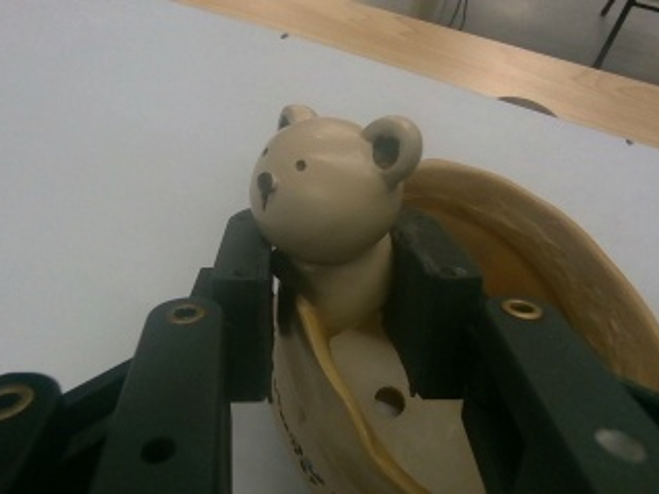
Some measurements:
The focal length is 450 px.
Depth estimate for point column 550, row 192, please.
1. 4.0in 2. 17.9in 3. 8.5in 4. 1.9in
3.
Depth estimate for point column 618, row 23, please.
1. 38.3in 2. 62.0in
2.
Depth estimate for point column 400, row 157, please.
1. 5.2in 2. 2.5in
2.
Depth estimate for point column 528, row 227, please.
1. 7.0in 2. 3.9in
2.
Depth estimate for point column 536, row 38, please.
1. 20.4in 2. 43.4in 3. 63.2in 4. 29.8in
3.
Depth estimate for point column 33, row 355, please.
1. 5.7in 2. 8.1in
1.
